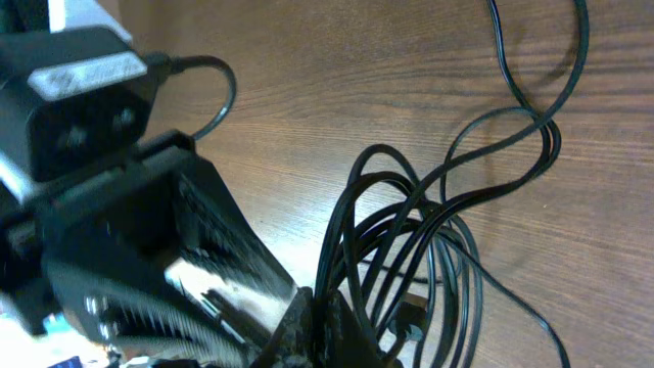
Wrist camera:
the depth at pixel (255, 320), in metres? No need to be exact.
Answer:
0.50m
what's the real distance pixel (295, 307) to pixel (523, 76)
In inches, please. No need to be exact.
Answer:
7in
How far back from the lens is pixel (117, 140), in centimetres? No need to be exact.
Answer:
14cm
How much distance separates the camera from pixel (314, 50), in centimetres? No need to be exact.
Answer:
31cm
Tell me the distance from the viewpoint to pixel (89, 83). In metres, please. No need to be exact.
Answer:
0.10m
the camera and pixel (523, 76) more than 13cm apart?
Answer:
yes
